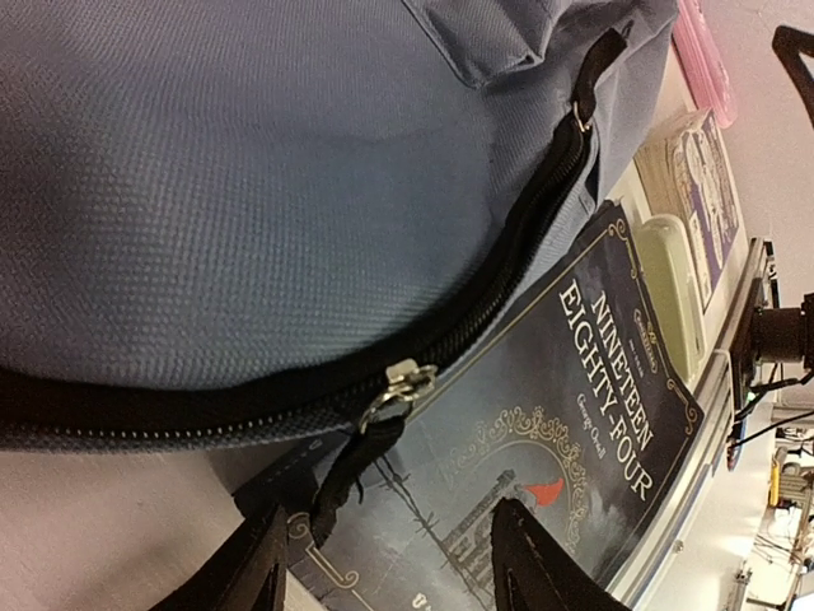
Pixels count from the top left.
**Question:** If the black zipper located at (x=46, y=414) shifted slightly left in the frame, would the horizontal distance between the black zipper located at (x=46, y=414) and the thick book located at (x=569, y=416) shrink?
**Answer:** no

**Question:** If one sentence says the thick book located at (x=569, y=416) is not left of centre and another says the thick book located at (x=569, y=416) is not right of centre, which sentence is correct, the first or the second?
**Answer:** the first

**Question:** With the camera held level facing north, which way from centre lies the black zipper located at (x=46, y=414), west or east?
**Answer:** west

